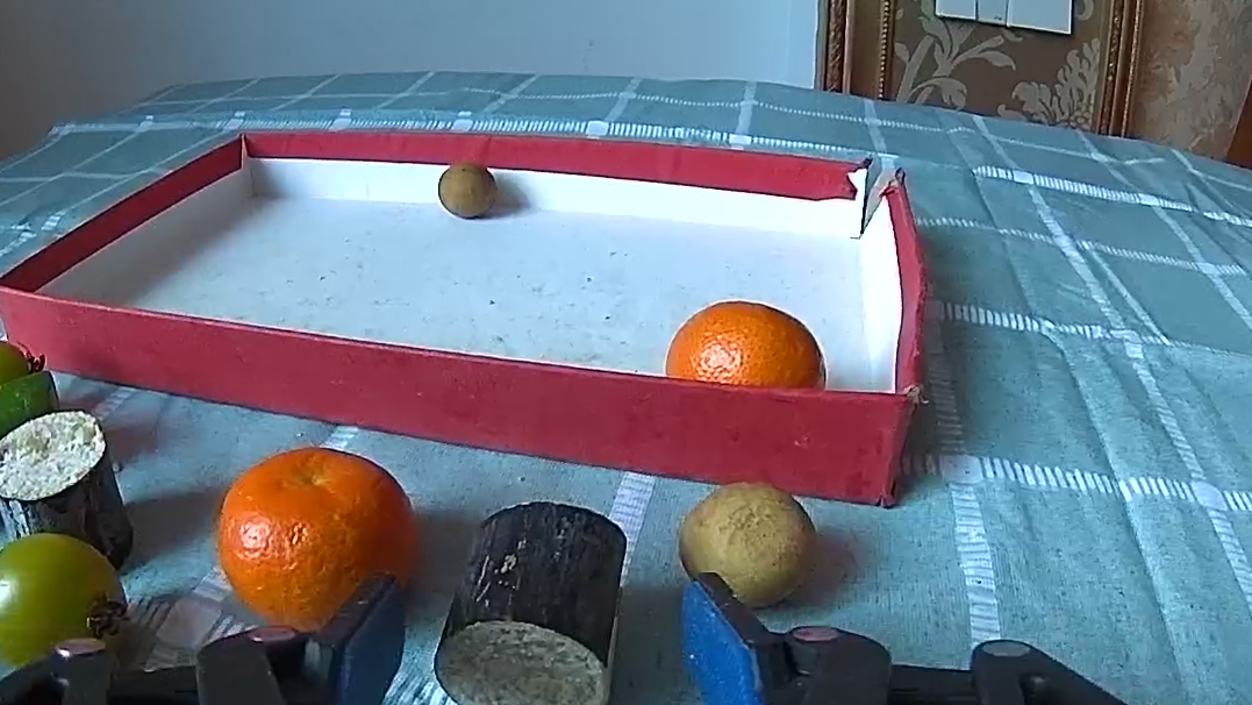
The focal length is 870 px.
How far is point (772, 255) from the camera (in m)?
0.348
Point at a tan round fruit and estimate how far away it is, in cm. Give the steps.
Pixel: (749, 535)
Endpoints: (691, 510), (806, 570)
Span in the image = sqrt((806 - 691)^2 + (570 - 510)^2) = 130 px
True span: about 2.9 cm
Distance from the camera = focal length * true span / span in the image = 870 * 2.9 / 130 = 19.4 cm
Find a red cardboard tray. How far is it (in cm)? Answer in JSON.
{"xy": [516, 330], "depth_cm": 30.2}
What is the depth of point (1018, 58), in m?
0.796
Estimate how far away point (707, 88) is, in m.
0.635
